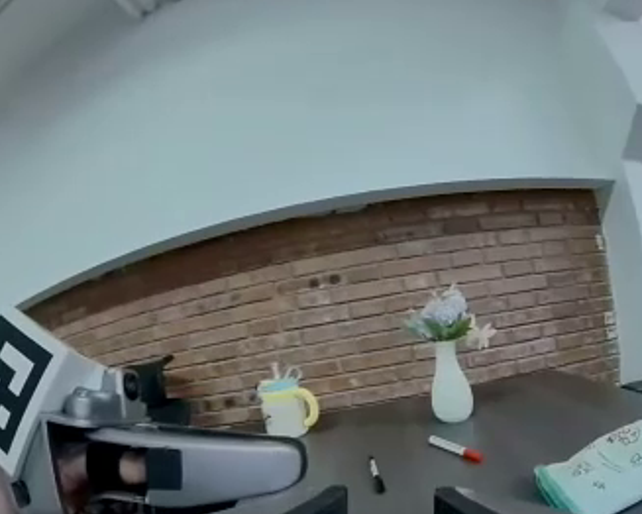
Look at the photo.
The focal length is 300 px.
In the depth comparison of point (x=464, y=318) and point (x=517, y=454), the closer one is point (x=517, y=454).
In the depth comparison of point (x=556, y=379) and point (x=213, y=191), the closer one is point (x=556, y=379).
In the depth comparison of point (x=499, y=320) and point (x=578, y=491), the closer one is point (x=578, y=491).
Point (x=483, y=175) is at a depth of 87.9 centimeters.
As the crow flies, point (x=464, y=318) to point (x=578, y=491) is 43.6 centimeters.
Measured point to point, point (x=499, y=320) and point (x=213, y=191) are 105.5 centimeters apart.
